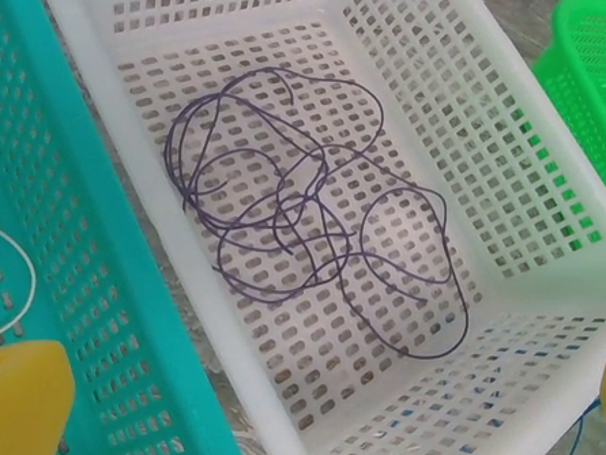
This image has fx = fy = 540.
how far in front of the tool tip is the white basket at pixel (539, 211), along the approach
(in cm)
24.9
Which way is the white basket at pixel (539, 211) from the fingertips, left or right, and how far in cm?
right 14.0
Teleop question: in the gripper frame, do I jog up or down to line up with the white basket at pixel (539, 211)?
down
